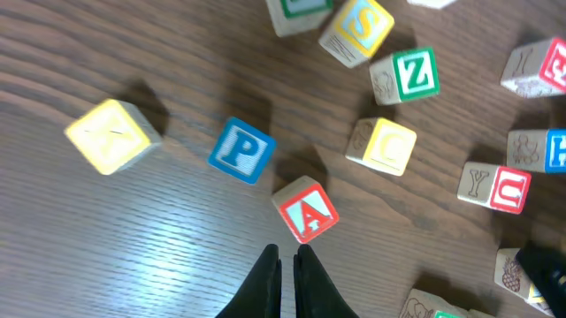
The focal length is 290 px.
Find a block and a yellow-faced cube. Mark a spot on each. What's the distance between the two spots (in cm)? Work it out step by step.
Block: at (244, 148), depth ~ 16.4 cm
Yellow-faced cube: at (382, 140), depth ~ 18.0 cm
Offset in the image plane ~ 8.4 cm
Depth offset = 18.0 - 16.4 = 1.6 cm
Straight-line distance = sqrt(offset in the image plane**2 + depth offset**2) = sqrt(8.4**2 + 1.6**2) = 8.6 cm
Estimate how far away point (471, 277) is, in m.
0.24
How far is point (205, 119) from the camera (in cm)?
18.8
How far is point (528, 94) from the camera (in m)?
0.22
